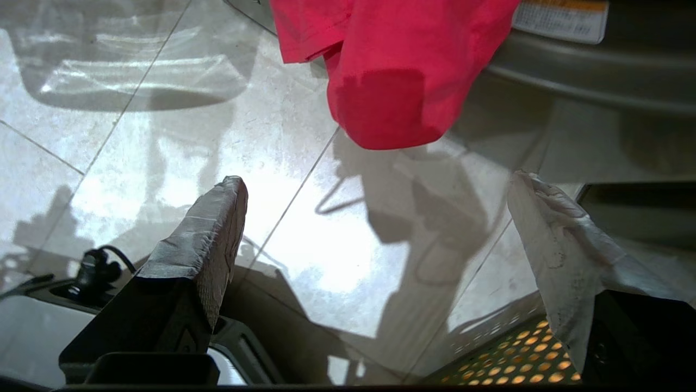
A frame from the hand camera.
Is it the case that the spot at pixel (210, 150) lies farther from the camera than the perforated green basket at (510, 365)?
Yep.
